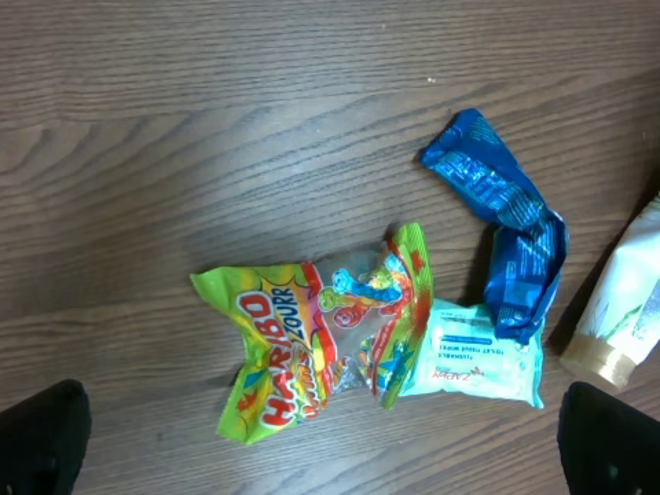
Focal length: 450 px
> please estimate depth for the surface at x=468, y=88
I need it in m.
0.351 m.
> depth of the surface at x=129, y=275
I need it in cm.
31.1 cm.
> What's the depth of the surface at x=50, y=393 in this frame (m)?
0.084 m.
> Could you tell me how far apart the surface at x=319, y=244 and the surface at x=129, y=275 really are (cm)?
13.8 cm.
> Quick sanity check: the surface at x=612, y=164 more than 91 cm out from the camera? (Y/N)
N.
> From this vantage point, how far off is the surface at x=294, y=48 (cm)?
31.8 cm.
